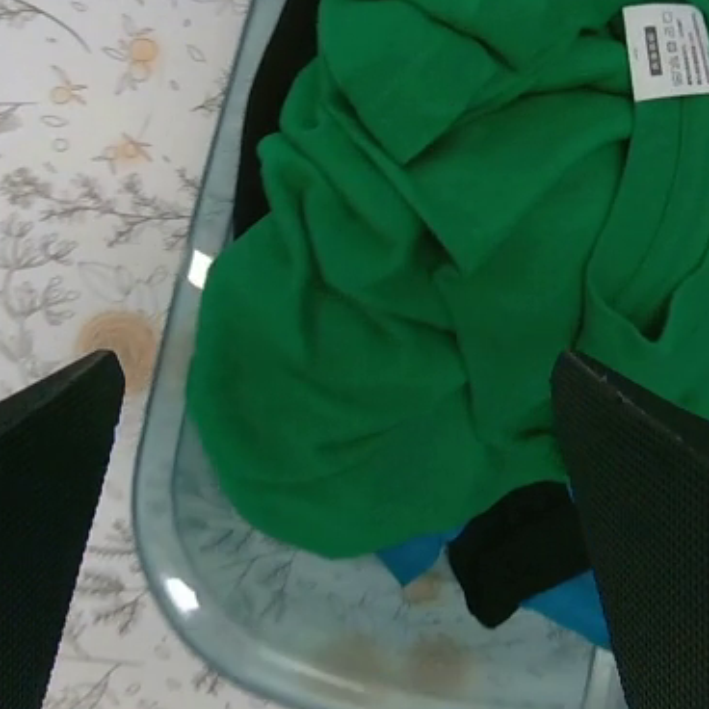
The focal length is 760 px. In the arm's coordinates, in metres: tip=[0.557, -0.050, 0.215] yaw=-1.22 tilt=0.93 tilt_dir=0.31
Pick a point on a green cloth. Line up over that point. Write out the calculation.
Green cloth: at (484, 212)
Spot straight below the gripper: (319, 346)
Gap right in the image ≈ 0.046 m
Gap up in the image ≈ 0.039 m
Image right, in the arm's axes = (cos(yaw), sin(yaw)) = (cos(-1.22), sin(-1.22)) = (0.344, -0.939)
Image up, in the arm's axes = (-sin(yaw), cos(yaw)) = (0.939, 0.344)
Move = gap right × image right + gap up × image up = 0.046 × (0.344, -0.939) + 0.039 × (0.939, 0.344) = (0.052, -0.030) m
Target = tip + move = (0.557, -0.050) + (0.052, -0.030) = (0.609, -0.080) m
Distance to move = √(0.052² + (-0.030)²) = 0.060 m
Lined up to begin with (within 0.02 m)? 0.060 ≥ 0.02, so no
